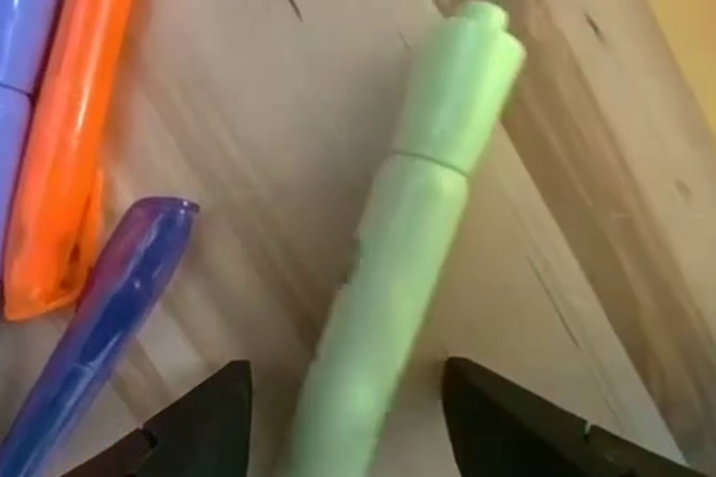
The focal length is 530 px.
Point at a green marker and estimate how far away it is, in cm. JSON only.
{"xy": [473, 55], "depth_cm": 8.8}
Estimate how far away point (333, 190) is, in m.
0.105
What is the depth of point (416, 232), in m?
0.092
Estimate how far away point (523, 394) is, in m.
0.086
